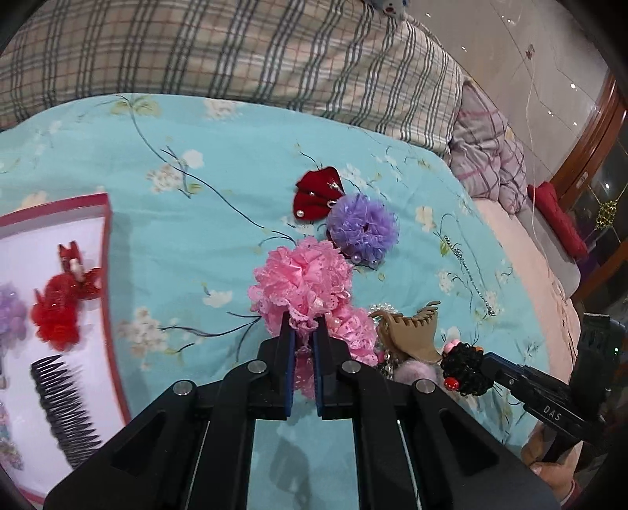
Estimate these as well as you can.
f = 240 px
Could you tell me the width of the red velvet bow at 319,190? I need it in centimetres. 6 cm
